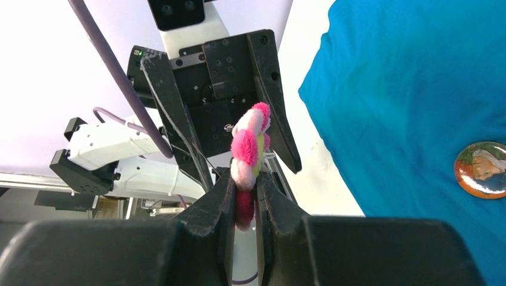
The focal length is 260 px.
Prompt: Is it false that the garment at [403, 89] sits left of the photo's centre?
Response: yes

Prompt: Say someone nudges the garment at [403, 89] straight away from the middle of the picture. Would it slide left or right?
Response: right

